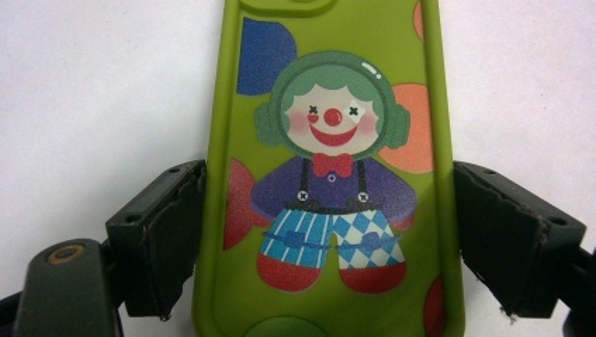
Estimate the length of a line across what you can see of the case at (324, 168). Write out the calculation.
Real size ≈ 6.8 cm
Endpoints: (208, 168), (451, 168)
Apparent size = 451 - 208 = 243 px
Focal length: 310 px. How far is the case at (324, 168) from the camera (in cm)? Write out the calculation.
Distance = focal length · real size / apparent size = 310 · 6.8 / 243 = 8.7 cm
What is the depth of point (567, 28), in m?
0.116
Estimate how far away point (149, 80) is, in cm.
11.3
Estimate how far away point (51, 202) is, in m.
0.103
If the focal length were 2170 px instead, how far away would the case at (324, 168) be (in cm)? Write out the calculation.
Distance = focal length · real size / apparent size = 2170 · 6.8 / 243 = 60.7 cm
